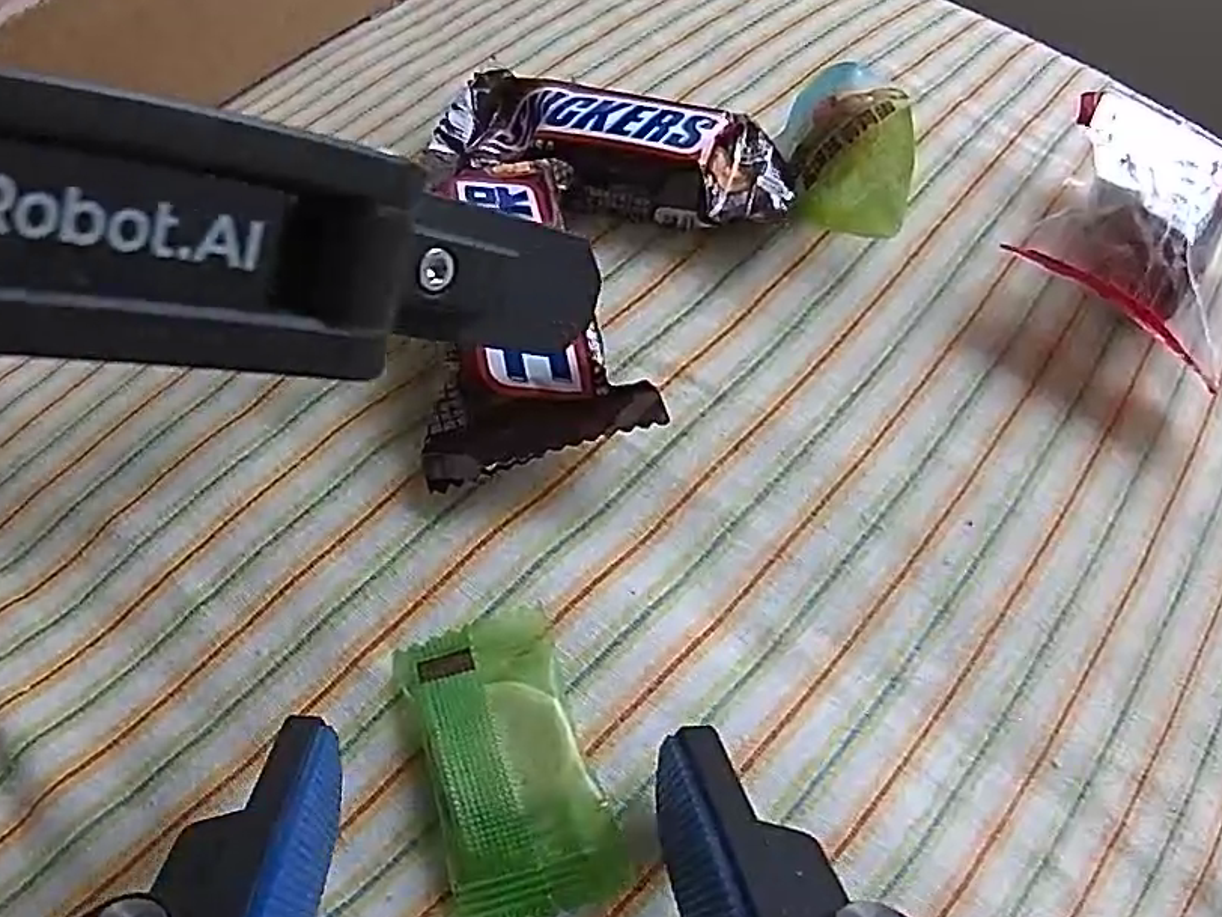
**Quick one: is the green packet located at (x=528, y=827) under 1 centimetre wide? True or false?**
false

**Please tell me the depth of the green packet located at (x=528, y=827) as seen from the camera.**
12.4 centimetres

